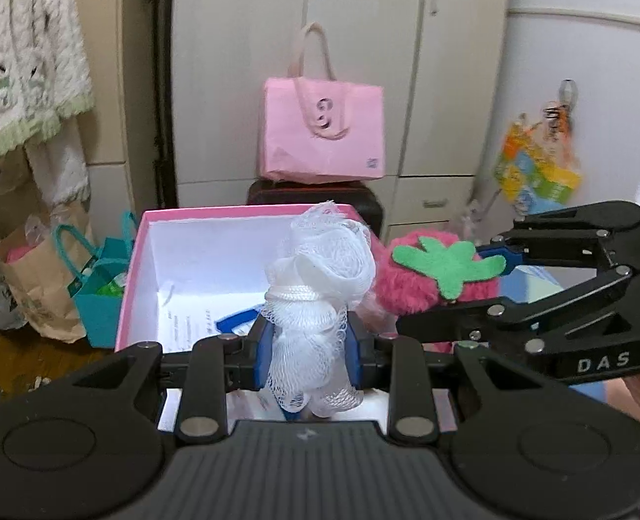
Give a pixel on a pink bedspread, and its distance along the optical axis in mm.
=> No pink bedspread in view, so I can't say.
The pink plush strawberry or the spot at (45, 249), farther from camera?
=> Looks like the spot at (45, 249).
